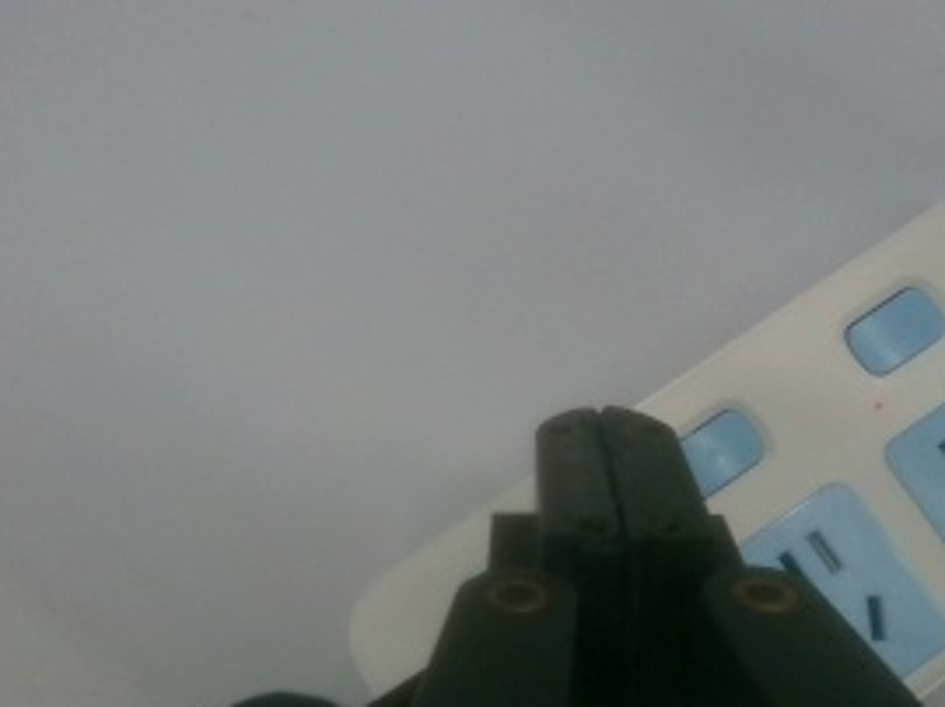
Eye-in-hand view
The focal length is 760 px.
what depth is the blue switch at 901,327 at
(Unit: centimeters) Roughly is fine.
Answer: 14 centimeters
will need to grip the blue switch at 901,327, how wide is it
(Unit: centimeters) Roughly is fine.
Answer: 1 centimeter
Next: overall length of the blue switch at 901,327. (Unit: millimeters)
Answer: 18 millimeters
